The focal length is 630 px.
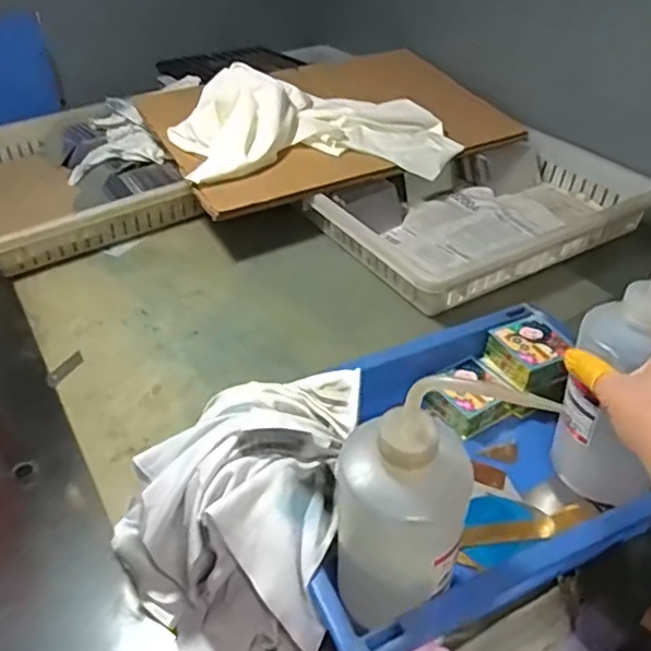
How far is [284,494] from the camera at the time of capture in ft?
1.306

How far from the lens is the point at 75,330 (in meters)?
0.700

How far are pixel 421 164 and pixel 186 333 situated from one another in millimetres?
413

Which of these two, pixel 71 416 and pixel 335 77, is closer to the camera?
pixel 71 416

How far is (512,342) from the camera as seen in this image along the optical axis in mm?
551

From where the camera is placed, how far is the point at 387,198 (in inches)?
35.51

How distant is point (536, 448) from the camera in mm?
529

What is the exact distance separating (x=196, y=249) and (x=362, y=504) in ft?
1.853

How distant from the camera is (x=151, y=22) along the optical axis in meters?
1.705

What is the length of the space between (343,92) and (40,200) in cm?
60.2

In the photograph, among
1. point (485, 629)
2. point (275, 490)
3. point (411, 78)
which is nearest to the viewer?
point (275, 490)

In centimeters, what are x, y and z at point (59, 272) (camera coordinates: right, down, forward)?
(-35.5, -7.0, 80.8)

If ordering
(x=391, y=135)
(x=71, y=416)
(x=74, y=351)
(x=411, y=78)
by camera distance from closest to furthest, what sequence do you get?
(x=71, y=416) → (x=74, y=351) → (x=391, y=135) → (x=411, y=78)

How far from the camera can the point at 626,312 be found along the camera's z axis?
0.422m

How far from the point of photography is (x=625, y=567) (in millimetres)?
456

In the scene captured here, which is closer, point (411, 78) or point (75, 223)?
point (75, 223)

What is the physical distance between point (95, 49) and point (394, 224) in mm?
1245

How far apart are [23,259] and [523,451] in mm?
637

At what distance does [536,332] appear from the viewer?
0.563 m

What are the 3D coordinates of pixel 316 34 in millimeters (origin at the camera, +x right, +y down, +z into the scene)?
(-26, -794, 1679)

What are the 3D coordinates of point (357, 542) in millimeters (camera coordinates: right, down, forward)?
(18, 125, 367)

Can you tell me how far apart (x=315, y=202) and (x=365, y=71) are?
34.3 centimetres
